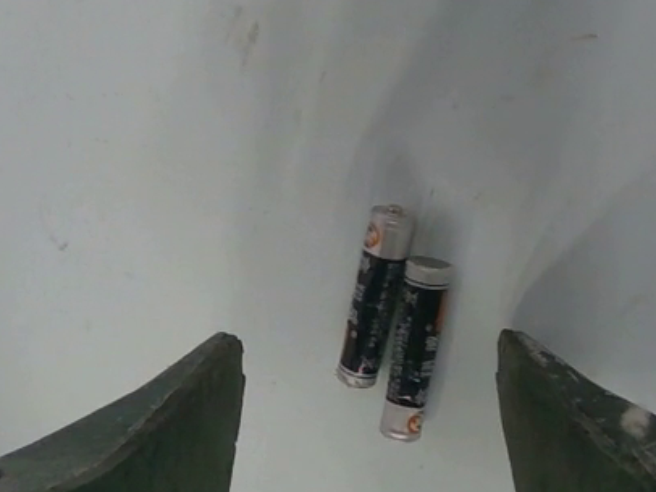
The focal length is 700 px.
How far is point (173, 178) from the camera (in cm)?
18.3
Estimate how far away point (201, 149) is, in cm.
17.6
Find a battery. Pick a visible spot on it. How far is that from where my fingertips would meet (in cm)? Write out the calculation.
Where the fingertips would meet: at (369, 347), depth ≈ 14.9 cm
Battery: at (393, 224), depth ≈ 15.1 cm
Forward = object depth - fingertip depth = 15.1 - 14.9 = 0.2 cm
Right of the fingertips ≈ 0.5 cm
Down from the fingertips ≈ -2.6 cm
Distance = sqrt(forward^2 + right^2 + down^2) = sqrt(0.2^2 + 0.5^2 + (-2.6)^2) = 2.7 cm
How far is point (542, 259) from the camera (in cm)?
14.1
